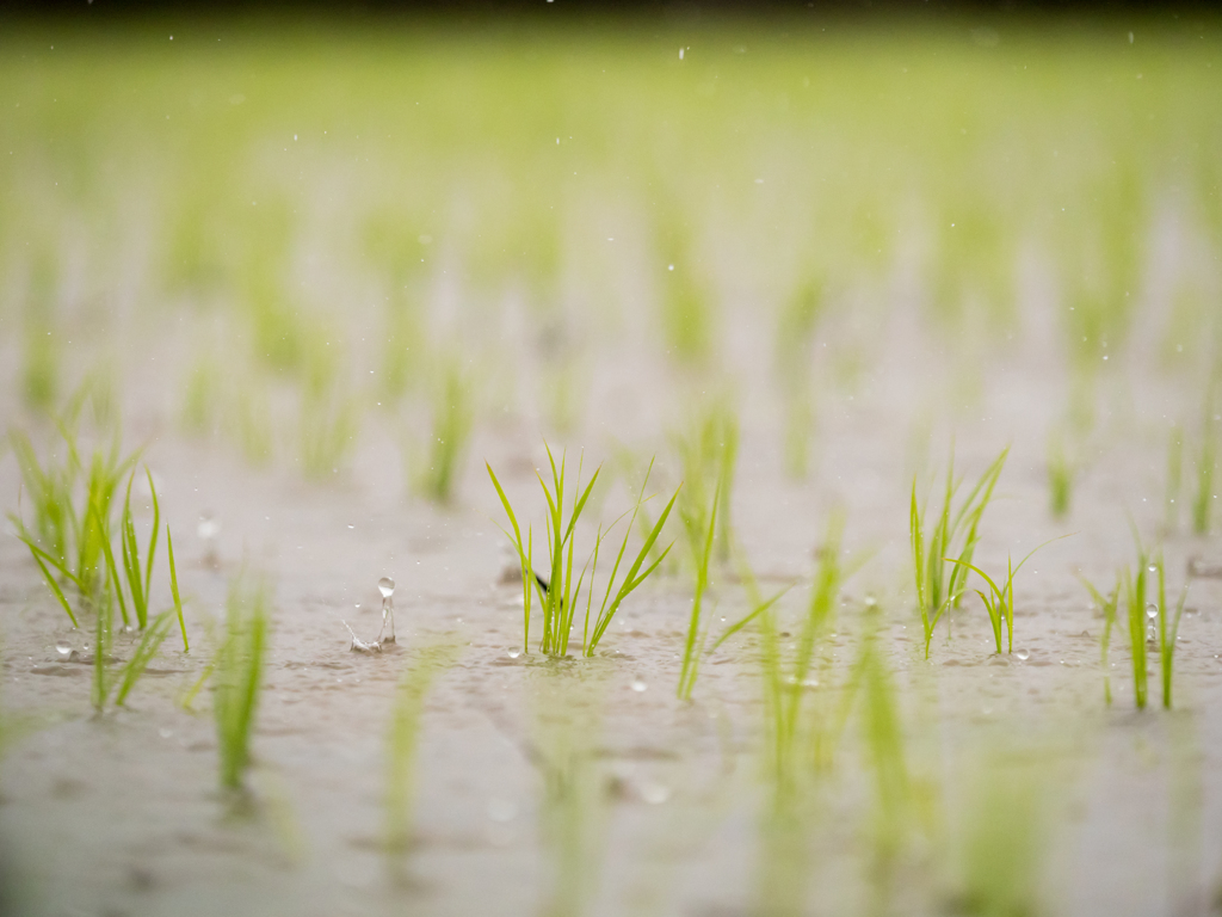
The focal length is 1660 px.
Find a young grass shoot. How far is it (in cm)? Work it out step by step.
Position in the image: (948, 545)
Edges: (925, 657), (1006, 447)
Size in pixels = sqrt((1006 - 925)**2 + (657 - 447)**2) = 225 px
True size ~ 10.0 cm
Depth = focal length * true size / size in pixels = 1660 * 10.0 / 225 = 73.8 cm
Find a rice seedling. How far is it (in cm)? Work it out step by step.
Position in the image: (797, 670)
Edges: (777, 791), (833, 516)
Size in pixels = sqrt((833 - 777)**2 + (791 - 516)**2) = 281 px
True size ~ 10.5 cm
Depth = focal length * true size / size in pixels = 1660 * 10.5 / 281 = 62.0 cm
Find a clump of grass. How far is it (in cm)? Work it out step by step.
Position in the image: (881, 740)
Edges: (866, 603), (888, 869)
Size in pixels = sqrt((888 - 866)**2 + (869 - 603)**2) = 267 px
True size ~ 8.9 cm
Depth = focal length * true size / size in pixels = 1660 * 8.9 / 267 = 55.3 cm
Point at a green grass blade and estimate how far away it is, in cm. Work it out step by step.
Position in the image: (153, 535)
Edges: (148, 466), (149, 596)
Size in pixels = sqrt((149 - 148)**2 + (596 - 466)**2) = 130 px
True size ~ 5.5 cm
Depth = focal length * true size / size in pixels = 1660 * 5.5 / 130 = 70.2 cm
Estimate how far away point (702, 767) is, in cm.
59.8
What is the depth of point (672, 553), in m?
0.82
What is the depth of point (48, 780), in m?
0.59
